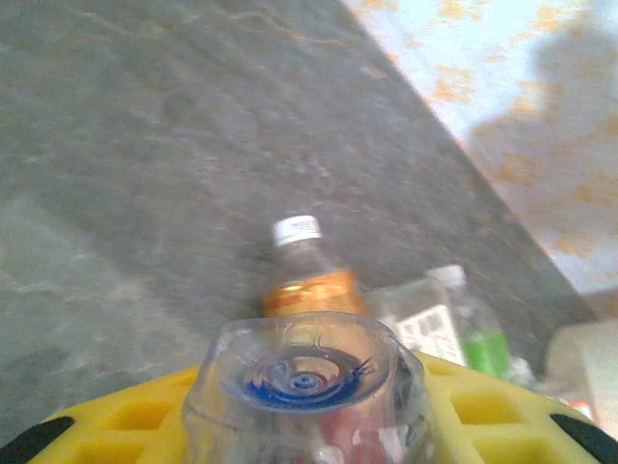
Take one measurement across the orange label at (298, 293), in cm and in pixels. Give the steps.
Real size ≈ 5.6 cm
Opposite edges: (267, 294), (357, 292)
Size in pixels = √((357 − 267)² + (294 − 292)²) = 90 px
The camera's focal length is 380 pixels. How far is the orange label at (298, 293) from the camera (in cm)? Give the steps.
Distance from the camera = focal length × real size ÷ size in pixels = 380 × 5.6 ÷ 90 = 23.6 cm
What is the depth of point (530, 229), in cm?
54.3
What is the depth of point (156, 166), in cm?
25.7
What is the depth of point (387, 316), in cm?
26.4
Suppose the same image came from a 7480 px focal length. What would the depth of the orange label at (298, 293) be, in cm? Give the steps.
Distance from the camera = focal length × real size ÷ size in pixels = 7480 × 5.6 ÷ 90 = 465.4 cm
